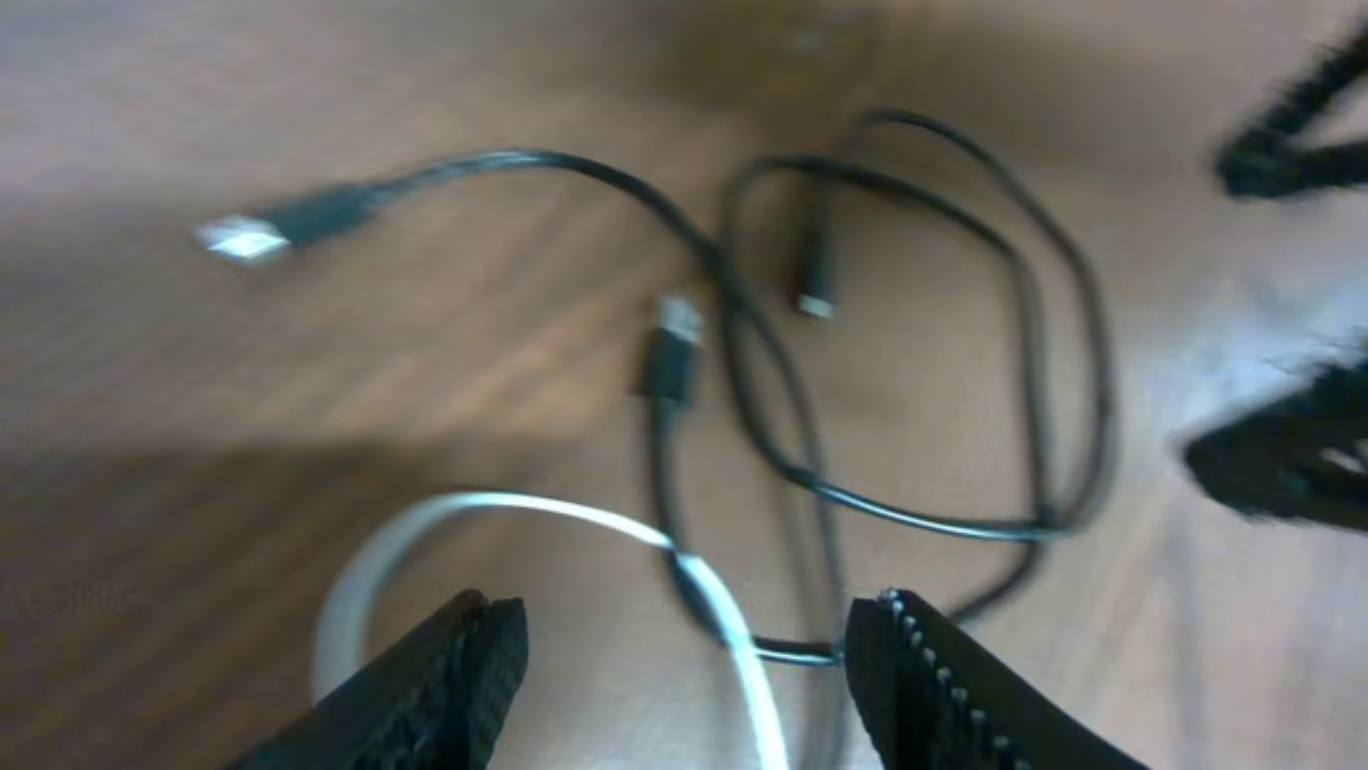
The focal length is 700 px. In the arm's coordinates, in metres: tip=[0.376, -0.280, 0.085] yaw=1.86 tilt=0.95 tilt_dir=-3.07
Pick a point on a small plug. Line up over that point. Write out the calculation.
Small plug: pixel (249, 238)
Spot straight below the gripper: (581, 675)
Gap right in the picture ≈ -0.103 m
Gap up in the picture ≈ 0.110 m
Picture right, in the arm's axes = (cos(yaw), sin(yaw)) = (cos(1.86), sin(1.86)) = (-0.285, 0.958)
Picture up, in the arm's axes = (-sin(yaw), cos(yaw)) = (-0.958, -0.285)
Move = gap right × picture right + gap up × picture up = -0.103 × (-0.285, 0.958) + 0.110 × (-0.958, -0.285) = (-0.076, -0.130) m
New position = tip + move = (0.376, -0.280) + (-0.076, -0.130) = (0.300, -0.410) m
Distance to move = √((-0.076)² + (-0.130)²) = 0.151 m
Lined up before moving (within 0.02 m)? 0.151 ≥ 0.02, so no
